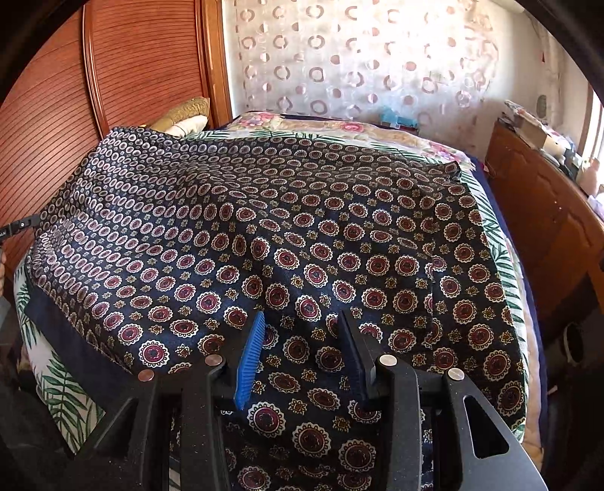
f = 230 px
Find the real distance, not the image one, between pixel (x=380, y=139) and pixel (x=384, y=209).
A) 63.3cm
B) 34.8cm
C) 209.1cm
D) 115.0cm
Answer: D
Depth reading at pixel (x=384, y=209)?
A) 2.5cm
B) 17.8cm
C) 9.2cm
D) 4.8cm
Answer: B
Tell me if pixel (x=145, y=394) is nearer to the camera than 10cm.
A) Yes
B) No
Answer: A
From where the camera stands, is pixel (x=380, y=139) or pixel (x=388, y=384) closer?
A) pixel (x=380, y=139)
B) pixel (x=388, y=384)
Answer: B
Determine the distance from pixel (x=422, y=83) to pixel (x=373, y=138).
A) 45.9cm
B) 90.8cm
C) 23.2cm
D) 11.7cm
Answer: B
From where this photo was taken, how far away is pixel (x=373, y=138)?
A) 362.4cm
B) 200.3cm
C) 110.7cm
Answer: C
